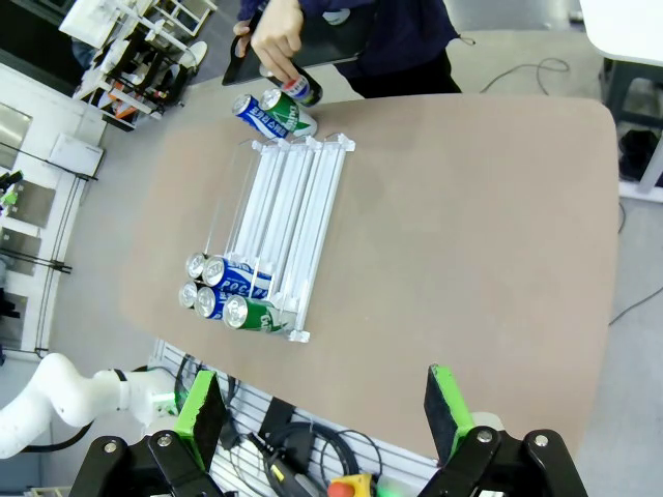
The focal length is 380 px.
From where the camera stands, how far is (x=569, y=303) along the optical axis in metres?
0.45

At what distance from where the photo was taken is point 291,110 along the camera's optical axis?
0.67m

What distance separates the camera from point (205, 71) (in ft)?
8.74

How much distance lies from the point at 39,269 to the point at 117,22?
8.706 feet

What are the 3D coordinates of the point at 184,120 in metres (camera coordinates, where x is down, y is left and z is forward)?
(-1.076, 1.150, 2.621)

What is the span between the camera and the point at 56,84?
9.692ft

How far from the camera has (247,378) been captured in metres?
0.70

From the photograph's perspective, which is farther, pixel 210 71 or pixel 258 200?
pixel 210 71

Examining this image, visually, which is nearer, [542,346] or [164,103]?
[542,346]

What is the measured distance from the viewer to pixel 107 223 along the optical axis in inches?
116.00

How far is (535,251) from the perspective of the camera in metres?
0.49

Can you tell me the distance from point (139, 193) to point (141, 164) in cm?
29.6

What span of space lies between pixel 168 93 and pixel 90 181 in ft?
5.21

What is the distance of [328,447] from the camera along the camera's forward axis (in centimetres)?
73.3

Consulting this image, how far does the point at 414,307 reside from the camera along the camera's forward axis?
563 millimetres

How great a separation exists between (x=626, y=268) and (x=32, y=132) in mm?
4780

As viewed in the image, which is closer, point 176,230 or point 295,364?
point 295,364

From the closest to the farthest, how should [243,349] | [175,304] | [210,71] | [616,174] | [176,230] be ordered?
[616,174] < [243,349] < [175,304] < [176,230] < [210,71]

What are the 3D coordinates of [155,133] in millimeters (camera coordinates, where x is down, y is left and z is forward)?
(-1077, 1509, 2831)

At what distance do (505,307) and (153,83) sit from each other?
3.30 meters

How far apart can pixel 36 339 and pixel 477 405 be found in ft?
14.54

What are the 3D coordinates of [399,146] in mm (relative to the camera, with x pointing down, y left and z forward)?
(-199, -114, 636)

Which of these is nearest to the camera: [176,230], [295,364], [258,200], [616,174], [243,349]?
[616,174]
